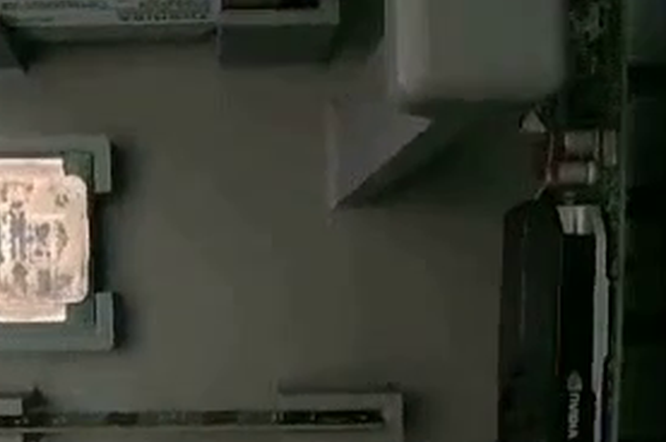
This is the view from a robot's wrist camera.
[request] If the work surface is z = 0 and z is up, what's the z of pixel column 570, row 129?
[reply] It's 5.9cm up.
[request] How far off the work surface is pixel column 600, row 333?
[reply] Its height is 6.8cm.
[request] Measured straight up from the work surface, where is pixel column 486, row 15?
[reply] Its height is 13.4cm.
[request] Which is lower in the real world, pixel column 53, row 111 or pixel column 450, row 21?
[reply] It's pixel column 53, row 111.
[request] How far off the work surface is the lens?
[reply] The camera is at 29.4cm.
